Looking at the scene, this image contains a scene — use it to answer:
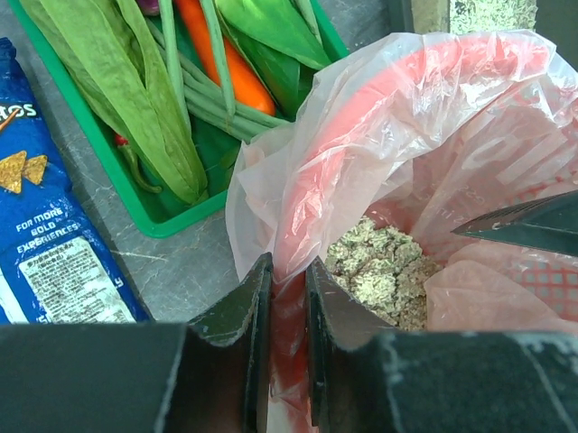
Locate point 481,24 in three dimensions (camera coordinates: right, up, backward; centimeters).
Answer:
(24.9, 25.6, -46.5)

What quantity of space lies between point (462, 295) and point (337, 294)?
0.794ft

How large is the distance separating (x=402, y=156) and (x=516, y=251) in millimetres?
159

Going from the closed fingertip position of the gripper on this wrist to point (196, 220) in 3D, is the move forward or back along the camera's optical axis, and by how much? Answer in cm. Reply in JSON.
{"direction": "forward", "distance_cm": 13.8}

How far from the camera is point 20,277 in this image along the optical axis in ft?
0.893

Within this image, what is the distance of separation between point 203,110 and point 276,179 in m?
0.197

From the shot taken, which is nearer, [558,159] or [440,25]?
[558,159]

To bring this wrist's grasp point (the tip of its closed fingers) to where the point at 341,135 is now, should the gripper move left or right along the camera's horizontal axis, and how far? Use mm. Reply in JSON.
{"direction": "right", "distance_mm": 21}

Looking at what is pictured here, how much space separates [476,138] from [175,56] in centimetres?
24.5

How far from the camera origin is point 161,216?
329 mm

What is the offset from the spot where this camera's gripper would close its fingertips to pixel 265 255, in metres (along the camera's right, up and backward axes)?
(-0.009, 0.004, 0.010)

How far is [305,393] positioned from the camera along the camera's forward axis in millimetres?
124

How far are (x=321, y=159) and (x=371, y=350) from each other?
0.333ft

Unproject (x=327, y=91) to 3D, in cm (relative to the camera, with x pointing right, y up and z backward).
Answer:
(1.4, 5.5, -15.3)

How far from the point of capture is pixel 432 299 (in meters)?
0.326

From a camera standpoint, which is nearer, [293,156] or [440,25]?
[293,156]

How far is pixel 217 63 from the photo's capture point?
290 millimetres

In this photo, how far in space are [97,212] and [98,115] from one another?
88 mm

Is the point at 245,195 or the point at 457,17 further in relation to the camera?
the point at 457,17

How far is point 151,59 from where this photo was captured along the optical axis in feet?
0.906

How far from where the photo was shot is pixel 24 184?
28.0 centimetres

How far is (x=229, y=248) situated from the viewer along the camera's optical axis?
0.348m

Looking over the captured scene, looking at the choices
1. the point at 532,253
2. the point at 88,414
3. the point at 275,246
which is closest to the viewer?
the point at 88,414

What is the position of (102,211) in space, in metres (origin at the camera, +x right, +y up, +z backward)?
(-0.178, 0.005, -0.326)

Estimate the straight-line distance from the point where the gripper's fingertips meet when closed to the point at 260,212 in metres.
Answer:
0.025

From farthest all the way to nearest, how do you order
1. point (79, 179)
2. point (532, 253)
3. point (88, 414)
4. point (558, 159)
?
point (79, 179) → point (532, 253) → point (558, 159) → point (88, 414)

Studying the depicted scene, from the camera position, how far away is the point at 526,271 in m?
0.260
